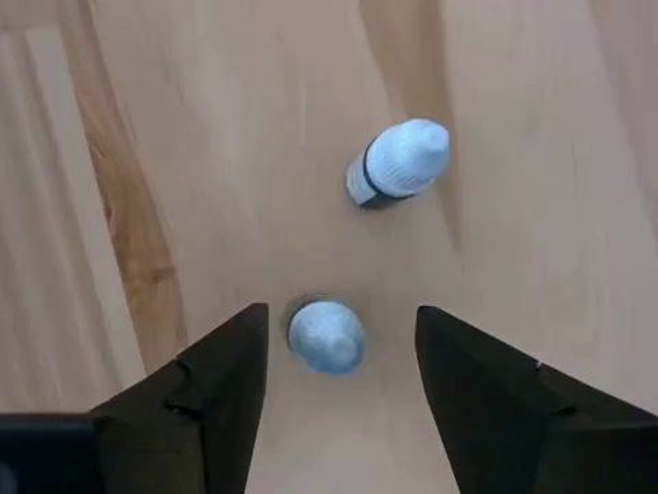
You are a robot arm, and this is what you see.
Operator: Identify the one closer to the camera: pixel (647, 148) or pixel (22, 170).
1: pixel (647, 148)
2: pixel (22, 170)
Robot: 2: pixel (22, 170)
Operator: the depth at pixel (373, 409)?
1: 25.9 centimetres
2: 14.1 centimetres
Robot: 2: 14.1 centimetres
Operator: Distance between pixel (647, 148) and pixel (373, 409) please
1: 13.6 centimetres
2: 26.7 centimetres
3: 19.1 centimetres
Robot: 1: 13.6 centimetres
